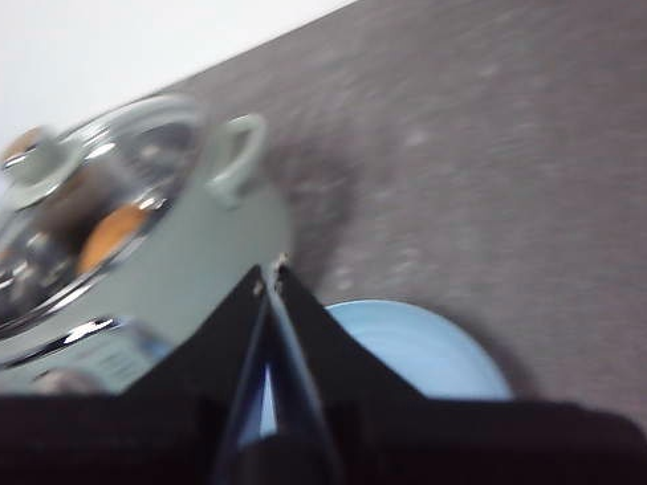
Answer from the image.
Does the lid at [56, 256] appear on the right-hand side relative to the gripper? no
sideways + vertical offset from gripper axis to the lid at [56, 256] Move the gripper 0.18 metres left and 0.18 metres down.
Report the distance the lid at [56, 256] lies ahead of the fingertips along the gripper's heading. Something like 0.33 metres.
